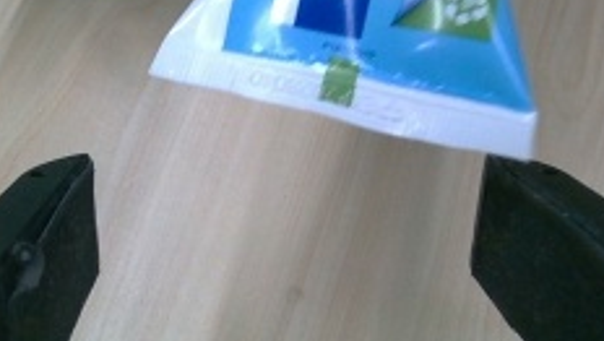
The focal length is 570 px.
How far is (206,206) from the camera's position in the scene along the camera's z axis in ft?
0.676

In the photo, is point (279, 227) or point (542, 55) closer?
point (279, 227)

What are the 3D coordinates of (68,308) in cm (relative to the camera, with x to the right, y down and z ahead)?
(-3.6, 2.1, 8.4)

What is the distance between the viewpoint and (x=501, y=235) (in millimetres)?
97

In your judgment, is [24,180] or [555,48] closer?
[24,180]

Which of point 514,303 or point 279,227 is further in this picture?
point 279,227

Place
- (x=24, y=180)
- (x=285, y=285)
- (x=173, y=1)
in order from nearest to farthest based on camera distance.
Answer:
1. (x=24, y=180)
2. (x=285, y=285)
3. (x=173, y=1)

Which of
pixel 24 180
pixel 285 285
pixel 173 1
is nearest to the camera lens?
pixel 24 180

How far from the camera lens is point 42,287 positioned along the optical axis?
74 millimetres

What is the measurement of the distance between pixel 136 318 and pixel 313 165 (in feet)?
0.278

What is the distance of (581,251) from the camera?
0.080 metres

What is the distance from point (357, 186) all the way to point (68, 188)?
0.140 meters

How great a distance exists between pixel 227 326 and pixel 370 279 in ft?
0.173

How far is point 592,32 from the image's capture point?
0.243 m

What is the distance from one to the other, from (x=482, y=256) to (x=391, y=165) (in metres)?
0.115

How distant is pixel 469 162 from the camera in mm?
221

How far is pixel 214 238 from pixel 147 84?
0.067 meters

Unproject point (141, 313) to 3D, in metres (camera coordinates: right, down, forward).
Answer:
(-0.056, 0.050, 0.193)

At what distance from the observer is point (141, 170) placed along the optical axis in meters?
0.208

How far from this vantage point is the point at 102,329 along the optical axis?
19.0 centimetres

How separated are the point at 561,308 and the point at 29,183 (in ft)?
0.264

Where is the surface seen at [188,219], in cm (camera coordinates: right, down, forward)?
(-4.2, 1.8, 20.4)

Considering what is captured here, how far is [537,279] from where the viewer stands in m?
0.089
